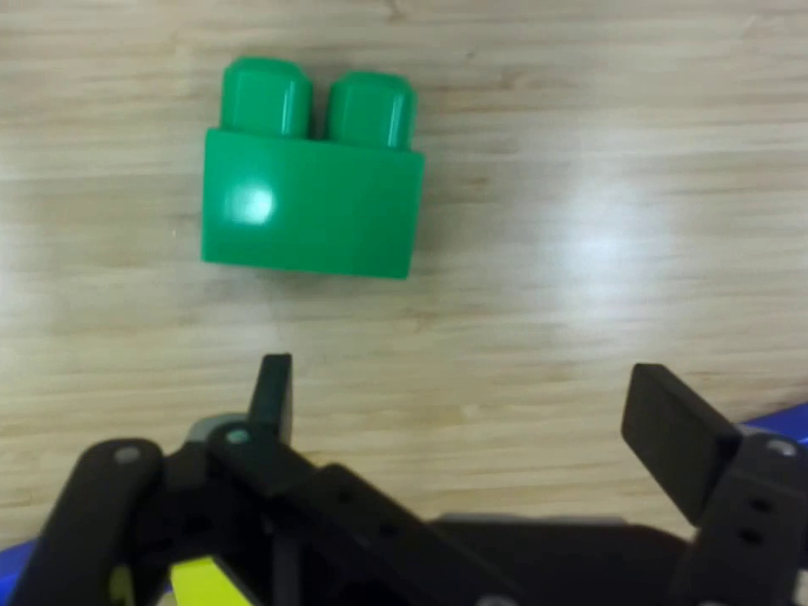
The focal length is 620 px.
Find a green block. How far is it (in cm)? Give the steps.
Pixel: (320, 205)
Endpoints: (205, 156), (422, 180)
Span in pixels = √((422 − 205)² + (180 − 156)²) = 218 px
True span ≈ 6.3 cm
Distance from the camera = focal length × true span / span in pixels = 620 × 6.3 / 218 = 17.9 cm
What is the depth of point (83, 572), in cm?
8.1
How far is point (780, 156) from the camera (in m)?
0.220
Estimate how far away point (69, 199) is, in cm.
20.6
